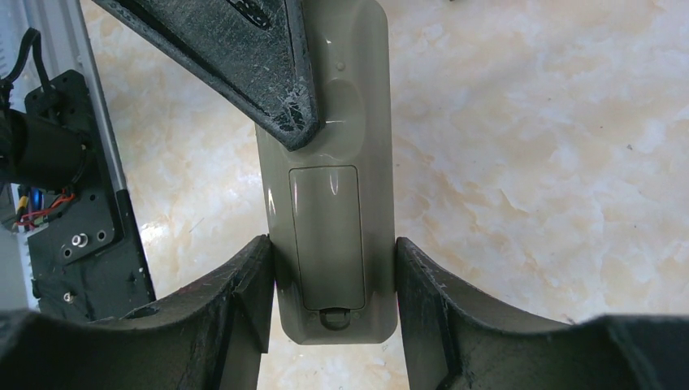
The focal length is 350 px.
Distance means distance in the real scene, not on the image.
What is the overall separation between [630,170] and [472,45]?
0.489ft

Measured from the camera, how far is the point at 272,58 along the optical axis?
0.101 m

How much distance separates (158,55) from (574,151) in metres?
0.392

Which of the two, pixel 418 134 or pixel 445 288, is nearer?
pixel 445 288

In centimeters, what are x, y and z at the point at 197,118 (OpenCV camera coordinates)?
(-14.0, -7.6, 33.5)

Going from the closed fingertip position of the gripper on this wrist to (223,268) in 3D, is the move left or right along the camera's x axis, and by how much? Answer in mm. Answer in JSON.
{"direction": "left", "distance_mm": 33}

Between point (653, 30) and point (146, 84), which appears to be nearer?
point (653, 30)

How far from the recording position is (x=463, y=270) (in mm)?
260

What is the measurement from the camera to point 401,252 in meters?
0.135

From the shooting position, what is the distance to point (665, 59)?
0.827ft

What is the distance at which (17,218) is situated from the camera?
35.6 cm

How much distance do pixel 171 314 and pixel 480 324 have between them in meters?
0.061

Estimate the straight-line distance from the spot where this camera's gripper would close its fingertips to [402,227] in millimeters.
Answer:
135

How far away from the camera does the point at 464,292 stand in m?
0.089

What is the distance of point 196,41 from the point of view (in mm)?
100

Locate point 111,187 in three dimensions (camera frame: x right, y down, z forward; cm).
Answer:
(-22.7, -1.0, 33.9)

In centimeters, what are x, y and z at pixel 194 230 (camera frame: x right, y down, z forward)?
(-13.5, 3.0, 31.6)

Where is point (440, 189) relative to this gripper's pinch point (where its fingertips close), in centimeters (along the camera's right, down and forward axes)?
(7.9, -2.6, 12.4)

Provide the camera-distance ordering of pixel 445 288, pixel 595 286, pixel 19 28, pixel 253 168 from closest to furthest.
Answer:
1. pixel 445 288
2. pixel 595 286
3. pixel 253 168
4. pixel 19 28

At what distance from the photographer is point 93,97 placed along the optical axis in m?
0.367

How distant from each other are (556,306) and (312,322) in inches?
7.58

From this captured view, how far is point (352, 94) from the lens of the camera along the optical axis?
0.119 m

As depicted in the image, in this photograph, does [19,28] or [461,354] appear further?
[19,28]

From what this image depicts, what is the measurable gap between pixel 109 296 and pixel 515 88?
1.293 feet

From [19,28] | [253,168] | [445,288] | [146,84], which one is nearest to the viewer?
[445,288]

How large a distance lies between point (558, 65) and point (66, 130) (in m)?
0.437

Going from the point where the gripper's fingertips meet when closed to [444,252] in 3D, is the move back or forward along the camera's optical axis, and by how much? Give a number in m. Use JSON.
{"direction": "forward", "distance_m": 0.116}
